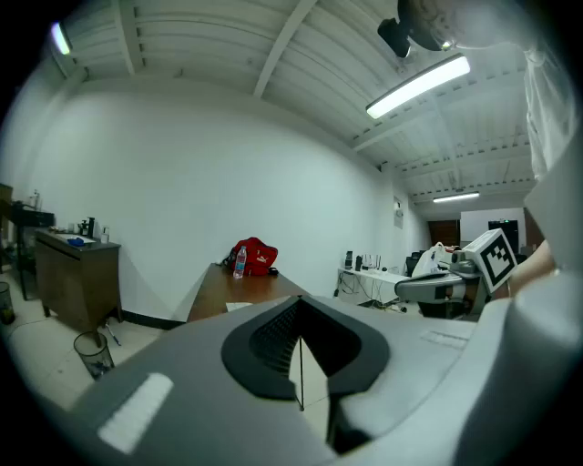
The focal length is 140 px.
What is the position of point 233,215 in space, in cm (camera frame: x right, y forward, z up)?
(-55.9, 120.4, 15.3)

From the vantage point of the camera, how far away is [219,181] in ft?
3.762

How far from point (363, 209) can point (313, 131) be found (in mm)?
1429

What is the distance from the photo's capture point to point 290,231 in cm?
146.4

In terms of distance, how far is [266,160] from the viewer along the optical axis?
53.38 inches

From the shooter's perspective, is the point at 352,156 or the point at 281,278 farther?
the point at 352,156

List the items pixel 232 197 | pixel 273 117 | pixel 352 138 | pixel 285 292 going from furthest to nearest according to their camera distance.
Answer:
pixel 352 138 → pixel 273 117 → pixel 232 197 → pixel 285 292

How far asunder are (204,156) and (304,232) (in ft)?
4.271

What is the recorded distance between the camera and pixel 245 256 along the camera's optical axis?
36.28 inches

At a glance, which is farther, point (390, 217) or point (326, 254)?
point (390, 217)

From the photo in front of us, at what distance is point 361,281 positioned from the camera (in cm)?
187.3

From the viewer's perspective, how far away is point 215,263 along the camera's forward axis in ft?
3.655

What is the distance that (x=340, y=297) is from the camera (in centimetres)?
173.7

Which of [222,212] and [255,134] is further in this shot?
[255,134]

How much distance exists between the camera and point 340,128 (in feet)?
6.019

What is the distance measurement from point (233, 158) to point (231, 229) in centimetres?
70.5

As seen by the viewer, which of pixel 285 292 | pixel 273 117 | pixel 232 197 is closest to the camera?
pixel 285 292

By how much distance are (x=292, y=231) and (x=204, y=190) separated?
959mm

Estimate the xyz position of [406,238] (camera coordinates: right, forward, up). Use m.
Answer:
(2.547, 2.608, -0.143)

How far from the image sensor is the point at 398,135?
5.497 feet

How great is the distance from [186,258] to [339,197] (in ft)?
6.232

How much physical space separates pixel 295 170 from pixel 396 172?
2514mm

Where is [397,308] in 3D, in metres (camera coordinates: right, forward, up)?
(1.938, 2.025, -1.438)
